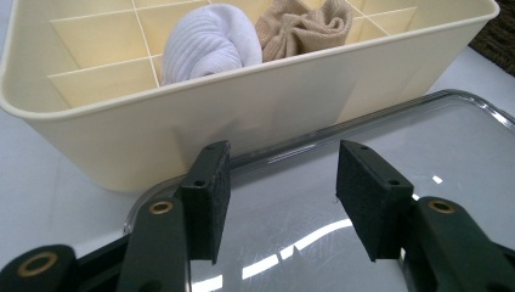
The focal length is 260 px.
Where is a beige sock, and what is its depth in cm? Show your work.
Pixel: (298, 29)
Edge pixels: (257, 34), (351, 13)
Size in the image = √((351 − 257)² + (34 − 13)²) = 96 px
True size ≈ 5.5 cm
Distance = focal length × true size ÷ size in the image = 260 × 5.5 ÷ 96 = 14.9 cm
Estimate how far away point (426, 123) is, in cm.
21.3
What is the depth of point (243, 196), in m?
0.17
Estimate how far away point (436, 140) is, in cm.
20.3
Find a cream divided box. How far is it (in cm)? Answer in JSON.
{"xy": [131, 127], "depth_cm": 11.8}
